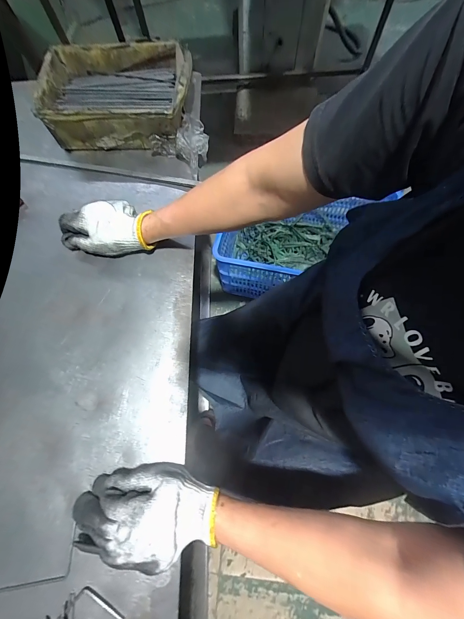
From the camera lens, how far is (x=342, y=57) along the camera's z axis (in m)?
1.630

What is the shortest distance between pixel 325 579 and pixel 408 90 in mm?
373

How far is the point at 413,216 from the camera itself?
192mm

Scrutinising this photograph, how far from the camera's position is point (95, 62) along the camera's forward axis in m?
0.527

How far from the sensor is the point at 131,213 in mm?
447

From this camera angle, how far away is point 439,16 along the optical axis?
0.501 feet

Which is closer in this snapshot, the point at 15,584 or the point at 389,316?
the point at 389,316

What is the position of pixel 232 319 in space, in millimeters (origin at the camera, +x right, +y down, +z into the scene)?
(2, 21, 559)

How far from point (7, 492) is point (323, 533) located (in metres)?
0.379

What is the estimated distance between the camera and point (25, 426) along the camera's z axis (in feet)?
1.206

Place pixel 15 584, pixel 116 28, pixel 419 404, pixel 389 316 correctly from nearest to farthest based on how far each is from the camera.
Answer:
pixel 419 404 → pixel 389 316 → pixel 15 584 → pixel 116 28

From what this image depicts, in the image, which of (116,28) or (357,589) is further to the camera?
(116,28)

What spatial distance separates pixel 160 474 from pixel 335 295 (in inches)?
11.37

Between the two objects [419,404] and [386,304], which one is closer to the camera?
[419,404]

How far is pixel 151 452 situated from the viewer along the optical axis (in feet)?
1.191

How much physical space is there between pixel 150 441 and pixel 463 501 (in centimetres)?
32.7

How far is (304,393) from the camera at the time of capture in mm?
386

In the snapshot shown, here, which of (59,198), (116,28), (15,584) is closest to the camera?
(15,584)

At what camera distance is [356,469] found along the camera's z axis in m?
0.360

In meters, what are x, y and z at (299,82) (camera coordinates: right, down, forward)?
(0.345, -1.169, 1.405)

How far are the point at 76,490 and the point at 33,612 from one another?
0.398 ft

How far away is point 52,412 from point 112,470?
4.50 inches

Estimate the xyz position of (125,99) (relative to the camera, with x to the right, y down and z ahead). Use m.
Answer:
(-0.190, -0.374, 0.486)
